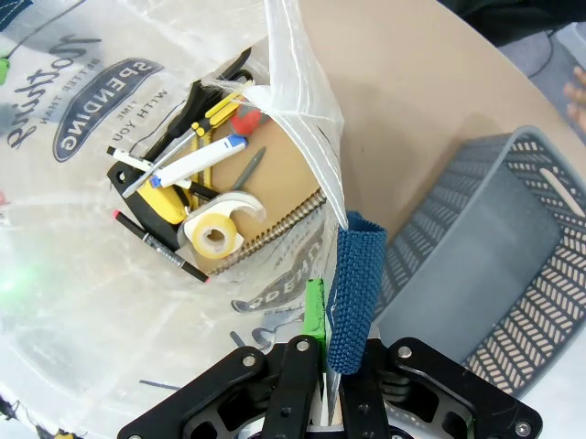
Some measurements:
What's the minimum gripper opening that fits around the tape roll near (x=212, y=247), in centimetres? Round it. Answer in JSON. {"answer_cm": 3}
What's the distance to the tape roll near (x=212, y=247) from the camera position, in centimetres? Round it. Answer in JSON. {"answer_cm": 26}
